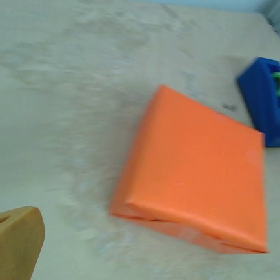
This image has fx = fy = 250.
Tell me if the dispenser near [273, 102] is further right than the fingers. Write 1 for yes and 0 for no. 1
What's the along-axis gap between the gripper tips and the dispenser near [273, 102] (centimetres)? 32.3
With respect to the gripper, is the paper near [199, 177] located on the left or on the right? right
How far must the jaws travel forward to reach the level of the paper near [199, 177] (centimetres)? 14.1
